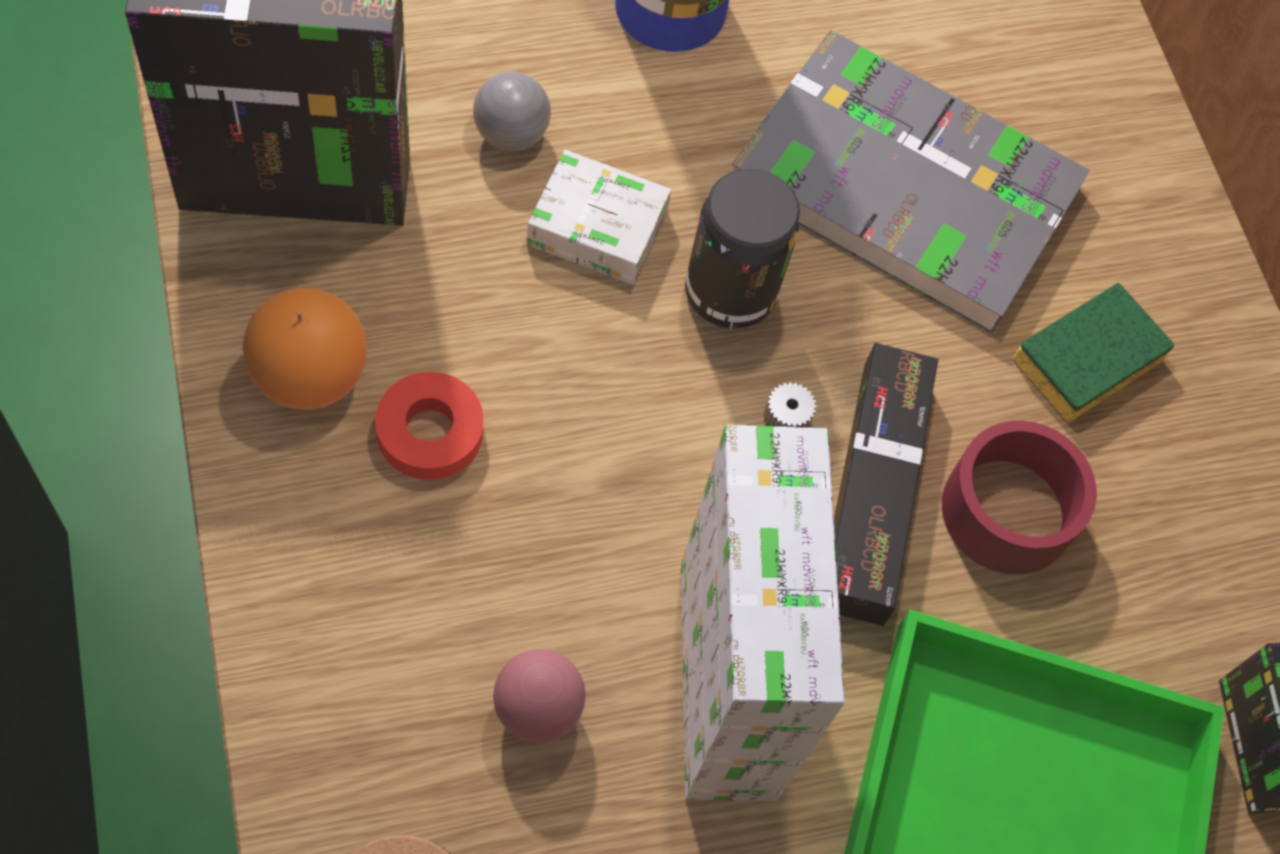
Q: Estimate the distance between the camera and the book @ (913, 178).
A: 123.3 centimetres.
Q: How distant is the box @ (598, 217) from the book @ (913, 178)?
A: 23.7 centimetres.
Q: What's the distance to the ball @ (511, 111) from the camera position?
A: 119.4 centimetres.
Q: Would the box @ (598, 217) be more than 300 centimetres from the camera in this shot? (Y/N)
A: N.
